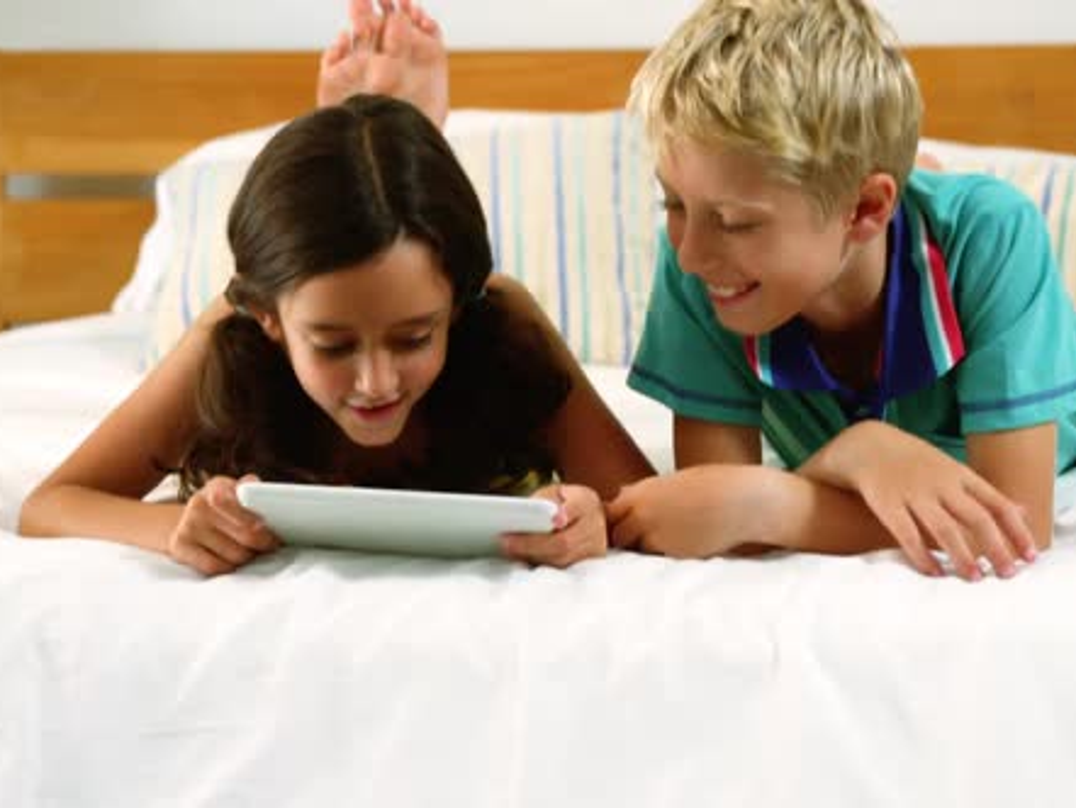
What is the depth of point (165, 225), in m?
2.535
